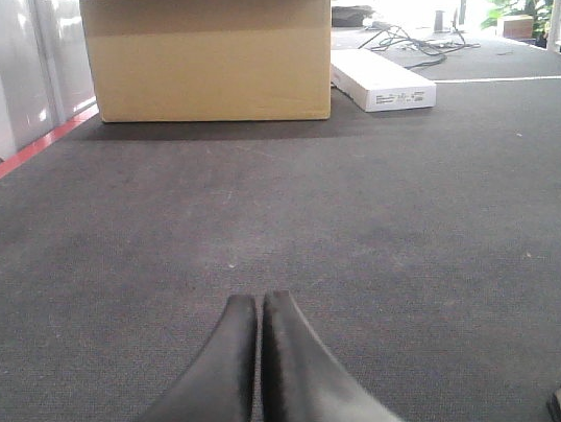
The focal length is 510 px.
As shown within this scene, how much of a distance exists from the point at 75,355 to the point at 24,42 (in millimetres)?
782

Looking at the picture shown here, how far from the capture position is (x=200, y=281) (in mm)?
468

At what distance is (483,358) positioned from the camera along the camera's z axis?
366 millimetres

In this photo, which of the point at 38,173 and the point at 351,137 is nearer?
the point at 38,173

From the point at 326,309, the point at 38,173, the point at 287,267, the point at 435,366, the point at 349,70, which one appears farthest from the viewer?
the point at 349,70

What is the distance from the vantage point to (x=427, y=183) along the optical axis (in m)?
0.669

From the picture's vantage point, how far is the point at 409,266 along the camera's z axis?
18.91 inches

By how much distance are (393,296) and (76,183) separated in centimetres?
48.6

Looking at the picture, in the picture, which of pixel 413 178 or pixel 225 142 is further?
pixel 225 142

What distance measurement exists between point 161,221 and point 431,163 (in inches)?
15.36

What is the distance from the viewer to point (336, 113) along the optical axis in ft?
3.383

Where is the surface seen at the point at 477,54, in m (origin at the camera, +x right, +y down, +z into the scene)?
(0.631, -0.503, 1.680)

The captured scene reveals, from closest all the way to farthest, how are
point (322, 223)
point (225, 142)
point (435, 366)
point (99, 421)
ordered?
point (99, 421)
point (435, 366)
point (322, 223)
point (225, 142)

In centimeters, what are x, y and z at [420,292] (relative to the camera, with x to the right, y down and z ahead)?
(11.7, 6.9, 44.0)

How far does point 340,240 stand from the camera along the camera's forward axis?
1.742 ft

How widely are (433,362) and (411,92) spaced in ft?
2.496

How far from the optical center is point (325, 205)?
0.615 meters

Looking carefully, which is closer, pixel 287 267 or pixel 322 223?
pixel 287 267

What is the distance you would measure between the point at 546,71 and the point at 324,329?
1.240 m

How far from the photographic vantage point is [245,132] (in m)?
0.930

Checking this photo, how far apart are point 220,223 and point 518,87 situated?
910mm

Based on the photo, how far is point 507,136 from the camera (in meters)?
0.846

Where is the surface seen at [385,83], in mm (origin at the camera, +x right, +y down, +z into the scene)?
(213, -261, 1056)
